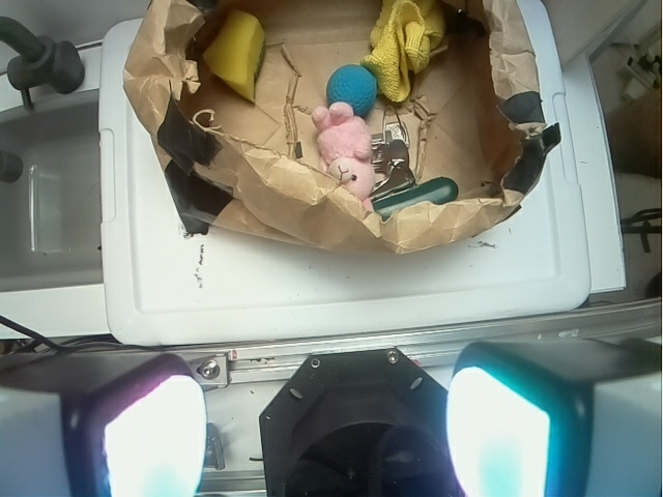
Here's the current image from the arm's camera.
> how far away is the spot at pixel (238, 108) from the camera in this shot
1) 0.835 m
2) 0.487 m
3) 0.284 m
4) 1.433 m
3
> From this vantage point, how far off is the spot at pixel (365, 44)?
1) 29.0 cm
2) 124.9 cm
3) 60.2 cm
1
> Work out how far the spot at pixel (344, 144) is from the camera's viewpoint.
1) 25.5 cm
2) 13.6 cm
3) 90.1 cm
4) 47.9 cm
1
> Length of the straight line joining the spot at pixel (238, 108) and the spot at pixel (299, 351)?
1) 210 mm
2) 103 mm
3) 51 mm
1
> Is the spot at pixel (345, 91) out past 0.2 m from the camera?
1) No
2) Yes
2
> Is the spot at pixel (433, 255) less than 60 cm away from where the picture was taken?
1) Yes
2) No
1
